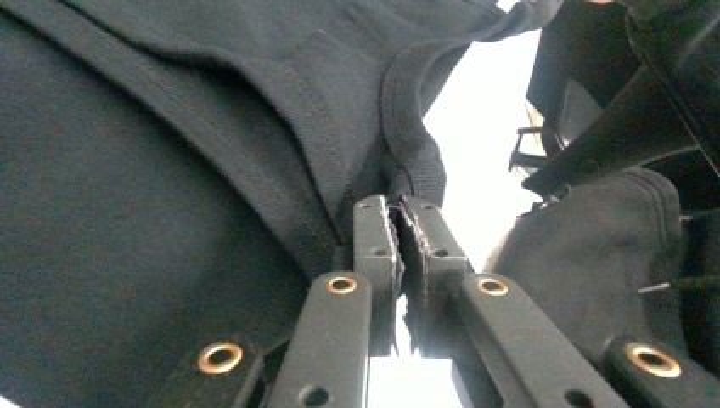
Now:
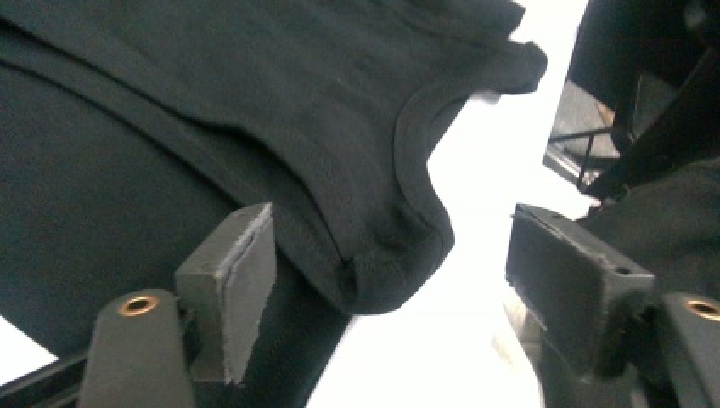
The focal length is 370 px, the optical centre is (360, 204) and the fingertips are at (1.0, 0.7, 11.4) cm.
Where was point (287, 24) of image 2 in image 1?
out of view
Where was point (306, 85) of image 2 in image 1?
[287, 28]
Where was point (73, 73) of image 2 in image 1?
out of view
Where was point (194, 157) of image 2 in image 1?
[157, 100]
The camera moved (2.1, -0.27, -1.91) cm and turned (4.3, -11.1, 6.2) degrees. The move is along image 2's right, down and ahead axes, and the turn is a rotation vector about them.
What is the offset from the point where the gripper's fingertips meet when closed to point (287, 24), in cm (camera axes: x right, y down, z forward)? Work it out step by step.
Same point in image 1: out of view, so can't triangulate
Estimated depth ~ 20.3 cm
Right of the camera = (x - centre x) * depth / focal length = (287 - 360) * 20.3 / 370 = -4.0 cm
Down from the camera = (y - centre y) * depth / focal length = (24 - 204) * 20.3 / 370 = -9.9 cm
Offset = (right, down, depth) - fingertips = (-4.0, -9.9, 20.3) - (1.0, 0.7, 11.4) = (-5.0, -10.6, 8.9) cm
Would closing now pinch that exact spot? no
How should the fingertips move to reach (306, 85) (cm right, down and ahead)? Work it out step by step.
Same point in image 1: (287, 28)
Lens distortion: small
Without the rotation = (287, 28) rotated by (-4.3, 11.1, -6.2) degrees = (345, 69)
Shift in x = 345 - 306 = 39 px
Pixels from centre = 345 - 360 = -15 px
Depth = (focal length * move right - pixels from centre * move ahead) / shift = (370 * 2.1 - (-15) * (-1.91)) / 39 = (777 - 28.65) / 39 = 748.35 / 39 = 19.2 cm
Right of the camera = (x - centre x) * depth / focal length = (306 - 360) * 19.2 / 370 = -2.8 cm
Down from the camera = (y - centre y) * depth / focal length = (85 - 204) * 19.2 / 370 = -6.2 cm
Offset = (right, down, depth) - fingertips = (-2.8, -6.2, 19.2) - (1.0, 0.7, 11.4) = (-3.8, -6.9, 7.8) cm
Would closing now pinch that exact spot? no
